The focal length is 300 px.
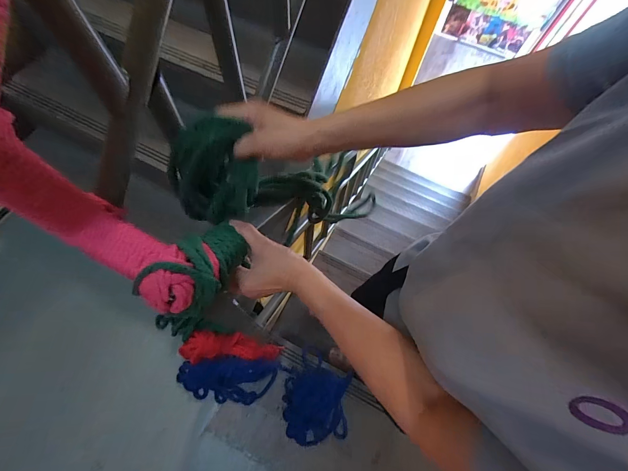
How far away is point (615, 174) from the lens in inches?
7.39

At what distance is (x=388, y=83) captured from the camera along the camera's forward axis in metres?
2.157

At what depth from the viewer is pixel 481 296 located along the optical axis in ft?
0.763

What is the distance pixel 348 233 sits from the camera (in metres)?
1.899

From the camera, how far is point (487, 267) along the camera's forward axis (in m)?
0.248

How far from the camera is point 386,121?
36.5cm

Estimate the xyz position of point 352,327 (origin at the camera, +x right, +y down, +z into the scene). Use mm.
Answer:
(46, 110, 359)

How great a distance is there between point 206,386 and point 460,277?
1.026 metres

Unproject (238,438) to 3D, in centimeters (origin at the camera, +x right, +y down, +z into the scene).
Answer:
(-24.9, 66.8, 98.8)

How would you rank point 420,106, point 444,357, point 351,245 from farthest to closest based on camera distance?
point 351,245, point 420,106, point 444,357

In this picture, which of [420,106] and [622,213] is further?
[420,106]

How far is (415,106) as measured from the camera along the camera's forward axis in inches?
14.08

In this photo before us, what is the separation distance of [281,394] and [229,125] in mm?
950

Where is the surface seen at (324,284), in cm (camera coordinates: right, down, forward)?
(1.4, 6.4, 39.2)

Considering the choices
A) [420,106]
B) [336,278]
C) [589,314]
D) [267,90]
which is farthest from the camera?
[336,278]

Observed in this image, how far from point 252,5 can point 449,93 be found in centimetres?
91.3

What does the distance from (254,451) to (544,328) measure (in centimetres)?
109.0

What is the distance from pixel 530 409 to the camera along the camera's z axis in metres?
0.159

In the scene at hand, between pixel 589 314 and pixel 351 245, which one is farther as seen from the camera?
pixel 351 245

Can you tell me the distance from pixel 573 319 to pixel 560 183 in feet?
0.351

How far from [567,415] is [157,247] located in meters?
0.362

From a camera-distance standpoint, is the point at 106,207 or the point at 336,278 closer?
the point at 106,207

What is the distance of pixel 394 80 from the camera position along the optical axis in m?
2.240
